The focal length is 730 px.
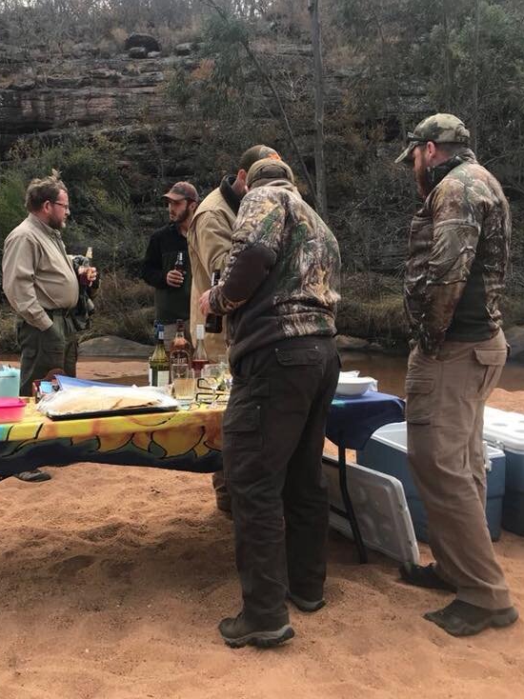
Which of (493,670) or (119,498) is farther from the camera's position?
(119,498)

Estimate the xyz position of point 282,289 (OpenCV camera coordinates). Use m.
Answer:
(0.08, -0.23, 2.72)

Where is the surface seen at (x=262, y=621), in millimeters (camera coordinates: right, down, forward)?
(1, 1013, 2742)

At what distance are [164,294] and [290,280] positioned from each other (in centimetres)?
267

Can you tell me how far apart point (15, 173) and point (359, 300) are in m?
9.18

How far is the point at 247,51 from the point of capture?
613 inches

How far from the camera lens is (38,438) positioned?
2.77 metres

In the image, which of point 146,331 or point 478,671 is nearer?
point 478,671

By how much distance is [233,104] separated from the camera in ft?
54.0

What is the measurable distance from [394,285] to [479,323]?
12.4m

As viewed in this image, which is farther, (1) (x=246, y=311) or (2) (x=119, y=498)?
(2) (x=119, y=498)

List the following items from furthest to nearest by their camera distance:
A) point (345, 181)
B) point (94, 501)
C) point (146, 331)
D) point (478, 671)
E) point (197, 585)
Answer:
point (345, 181) → point (146, 331) → point (94, 501) → point (197, 585) → point (478, 671)

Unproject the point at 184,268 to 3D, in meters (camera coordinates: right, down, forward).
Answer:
(-0.56, -0.58, 5.19)

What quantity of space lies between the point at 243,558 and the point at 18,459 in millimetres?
1020

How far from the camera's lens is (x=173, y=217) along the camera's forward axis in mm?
5068

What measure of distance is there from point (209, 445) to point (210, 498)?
133cm

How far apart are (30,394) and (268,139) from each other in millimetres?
13408

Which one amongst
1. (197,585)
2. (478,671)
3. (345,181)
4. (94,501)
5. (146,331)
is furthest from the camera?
(345,181)

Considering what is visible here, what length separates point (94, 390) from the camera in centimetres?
305

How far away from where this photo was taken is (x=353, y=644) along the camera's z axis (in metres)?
2.80

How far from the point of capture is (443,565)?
307 centimetres

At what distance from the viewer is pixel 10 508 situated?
14.0 feet

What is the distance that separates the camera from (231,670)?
102 inches
